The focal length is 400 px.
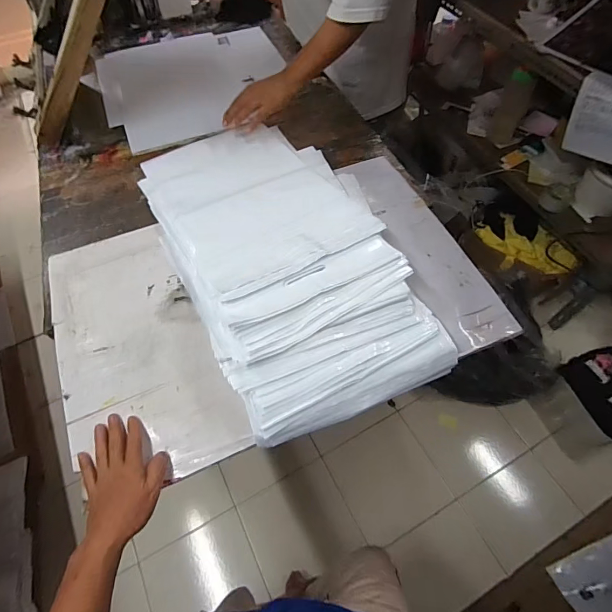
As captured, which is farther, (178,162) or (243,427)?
(178,162)

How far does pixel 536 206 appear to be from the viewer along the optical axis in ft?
4.656

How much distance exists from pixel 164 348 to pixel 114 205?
1.210 feet

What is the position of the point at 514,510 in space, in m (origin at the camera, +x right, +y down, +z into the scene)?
(0.639, 0.623, 1.299)

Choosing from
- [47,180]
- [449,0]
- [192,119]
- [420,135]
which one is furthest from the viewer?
[420,135]

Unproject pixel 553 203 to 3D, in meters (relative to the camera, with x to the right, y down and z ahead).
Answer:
(0.850, -0.357, 1.385)

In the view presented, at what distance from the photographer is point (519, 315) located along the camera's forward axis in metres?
1.495

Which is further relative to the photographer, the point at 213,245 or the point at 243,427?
the point at 213,245

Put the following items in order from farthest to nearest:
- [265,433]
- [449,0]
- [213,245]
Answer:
[449,0], [213,245], [265,433]

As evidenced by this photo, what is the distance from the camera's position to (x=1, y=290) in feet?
5.428

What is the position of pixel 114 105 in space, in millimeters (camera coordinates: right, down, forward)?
(-504, -527, 1005)

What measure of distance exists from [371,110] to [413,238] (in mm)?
585

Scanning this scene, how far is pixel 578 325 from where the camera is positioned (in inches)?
62.14

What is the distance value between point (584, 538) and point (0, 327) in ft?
7.040

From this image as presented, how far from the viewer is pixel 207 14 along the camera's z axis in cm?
123.4

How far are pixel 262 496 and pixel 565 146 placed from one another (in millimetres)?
1434

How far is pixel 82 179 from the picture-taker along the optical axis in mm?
852

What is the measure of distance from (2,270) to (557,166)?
2238mm

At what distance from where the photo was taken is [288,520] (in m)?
1.264

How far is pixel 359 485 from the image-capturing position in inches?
52.82

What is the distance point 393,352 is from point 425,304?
111 mm

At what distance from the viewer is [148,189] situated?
0.822m

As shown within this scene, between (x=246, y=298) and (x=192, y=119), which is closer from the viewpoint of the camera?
(x=246, y=298)
